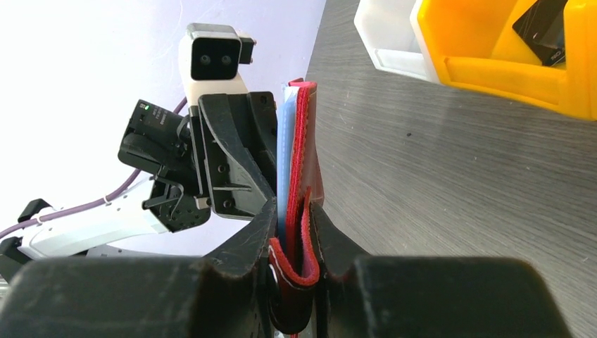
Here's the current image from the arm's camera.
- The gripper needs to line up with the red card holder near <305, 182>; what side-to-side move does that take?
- 5 millimetres right
